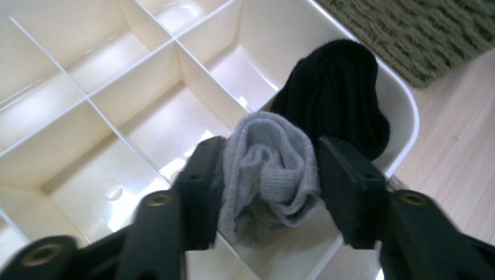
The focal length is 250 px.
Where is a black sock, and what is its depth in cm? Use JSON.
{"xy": [340, 95], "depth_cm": 12.5}
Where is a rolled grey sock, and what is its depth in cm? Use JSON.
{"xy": [269, 175], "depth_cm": 9.2}
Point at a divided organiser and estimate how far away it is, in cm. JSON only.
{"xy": [402, 98], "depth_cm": 12.9}
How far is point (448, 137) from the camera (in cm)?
21.9
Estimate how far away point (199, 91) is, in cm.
17.5
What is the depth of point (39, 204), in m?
0.138
